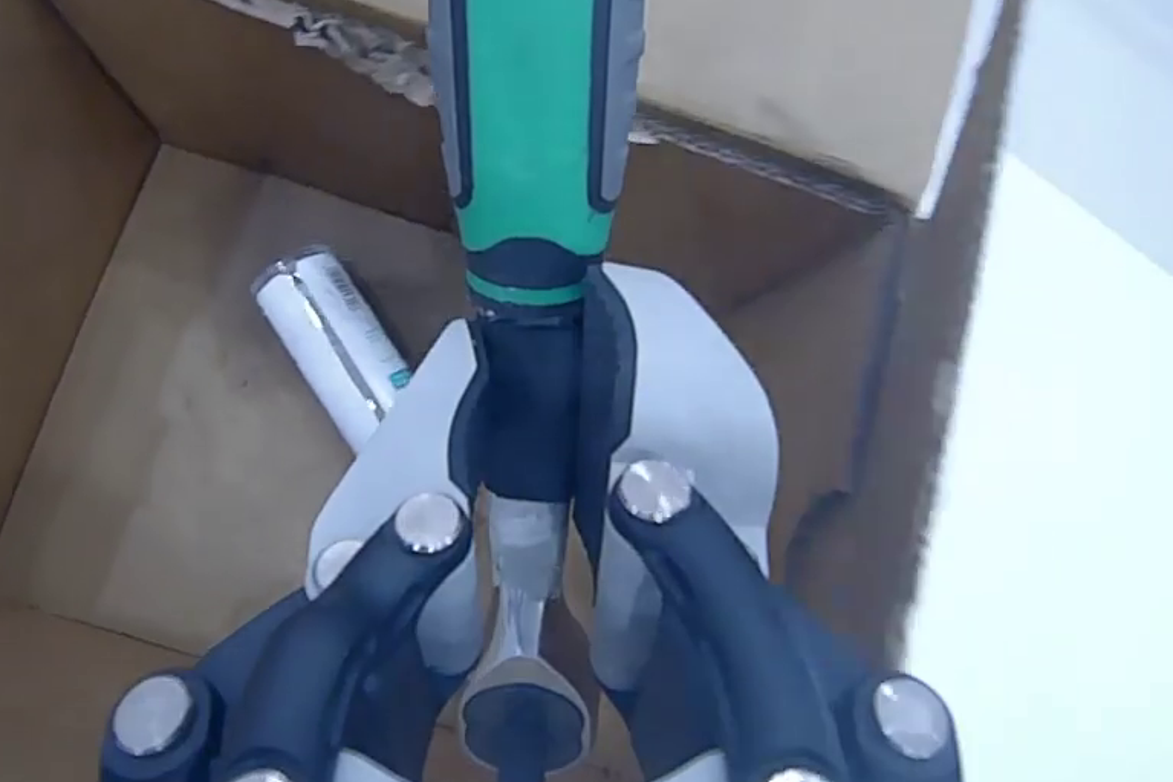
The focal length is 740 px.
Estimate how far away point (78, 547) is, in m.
0.31
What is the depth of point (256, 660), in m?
0.08
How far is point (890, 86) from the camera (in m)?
0.24
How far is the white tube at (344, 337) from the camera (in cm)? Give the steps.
Actual size ≈ 4.0 cm
Endpoints: (296, 369), (377, 317)
Size in pixels = √((377 − 296)² + (369 − 317)²) = 96 px
Depth = focal length × actual size / size in pixels = 740 × 4.0 / 96 = 30.8 cm
